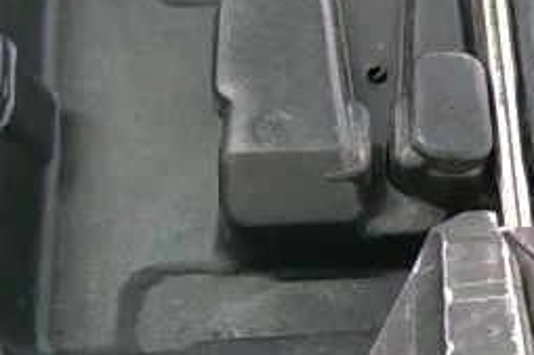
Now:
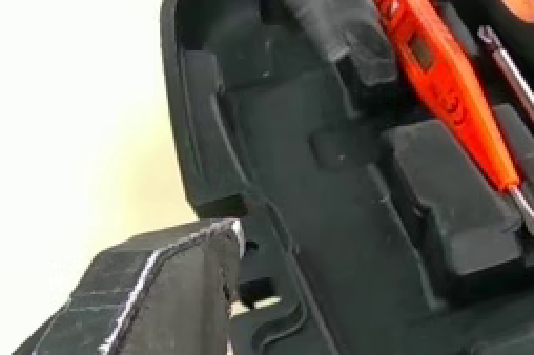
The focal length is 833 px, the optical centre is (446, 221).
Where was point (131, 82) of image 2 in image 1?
out of view
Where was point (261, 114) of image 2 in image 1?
out of view
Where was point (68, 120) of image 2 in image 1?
out of view
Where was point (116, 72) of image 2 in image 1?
out of view
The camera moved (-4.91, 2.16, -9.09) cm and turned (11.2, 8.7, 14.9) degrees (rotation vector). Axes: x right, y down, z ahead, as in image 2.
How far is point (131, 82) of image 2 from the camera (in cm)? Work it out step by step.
In image 1: out of view, so can't triangulate
Depth by eye ~ 27.2 cm
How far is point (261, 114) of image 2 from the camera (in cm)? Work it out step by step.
In image 1: out of view, so can't triangulate
Depth by eye ~ 25.8 cm
